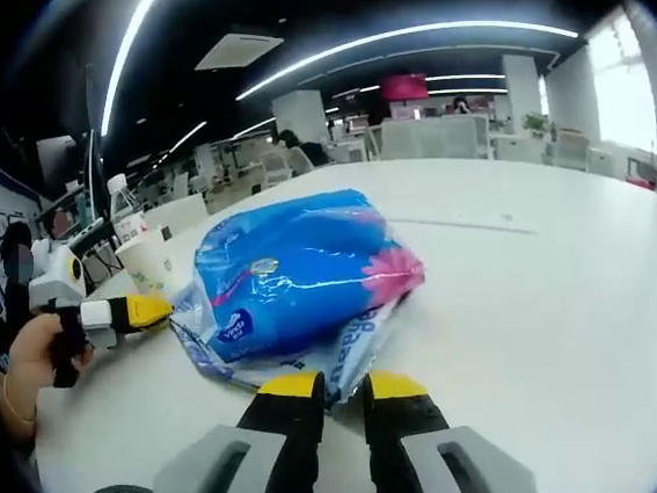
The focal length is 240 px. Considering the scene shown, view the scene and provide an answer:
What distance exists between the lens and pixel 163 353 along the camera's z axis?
0.175 m

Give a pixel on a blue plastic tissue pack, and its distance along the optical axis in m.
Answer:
(294,281), 0.130 m

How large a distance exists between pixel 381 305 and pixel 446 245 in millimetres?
146

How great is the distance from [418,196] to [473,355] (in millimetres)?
339

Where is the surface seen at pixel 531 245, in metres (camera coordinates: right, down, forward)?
(0.217, -0.006, 0.197)

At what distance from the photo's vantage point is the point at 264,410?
6.9cm

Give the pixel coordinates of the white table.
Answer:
[548, 305]

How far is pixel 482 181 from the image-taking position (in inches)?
17.47

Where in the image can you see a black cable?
(110,488)

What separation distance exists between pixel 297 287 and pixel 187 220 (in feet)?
6.579

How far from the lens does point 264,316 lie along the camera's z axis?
121 millimetres

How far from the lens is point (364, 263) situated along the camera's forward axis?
13.6cm

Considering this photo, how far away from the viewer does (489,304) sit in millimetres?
149

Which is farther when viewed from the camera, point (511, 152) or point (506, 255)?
point (511, 152)

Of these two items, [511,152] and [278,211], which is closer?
[278,211]

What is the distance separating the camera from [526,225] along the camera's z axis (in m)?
0.235

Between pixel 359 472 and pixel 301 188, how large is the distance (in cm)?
69.3

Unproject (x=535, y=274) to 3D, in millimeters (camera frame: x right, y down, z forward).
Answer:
(183, 21, 158)

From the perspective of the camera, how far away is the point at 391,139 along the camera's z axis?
1.113m

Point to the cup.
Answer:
(155, 260)

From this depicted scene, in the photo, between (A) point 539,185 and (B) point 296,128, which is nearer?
(A) point 539,185
